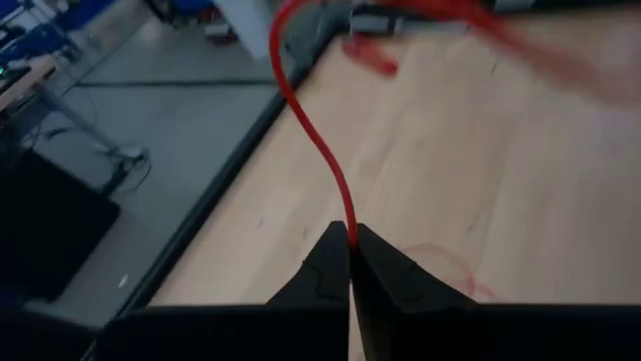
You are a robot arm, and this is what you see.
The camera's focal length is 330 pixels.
Estimate, in the real 3D scene, the distance from point <232, 77> to the wooden table @ <481, 181>. 2.47 m.
Estimate, in the real 3D scene, the distance from point <408, 177> to point <182, 85>. 2.85 m.
Estimate, in the real 3D scene, the distance from point <331, 217> to point <115, 118>. 3.19 m.
Estimate, in the real 3D scene, the distance from point <174, 73> to point <41, 282>. 2.04 m.
In terms of depth, which comes first from the camera: the wooden table @ <481, 181> or point <232, 77>? The wooden table @ <481, 181>.
Find the depth of point <408, 177>. 0.37 m.
Depth of point <331, 217> from the viewer? 0.38 m.
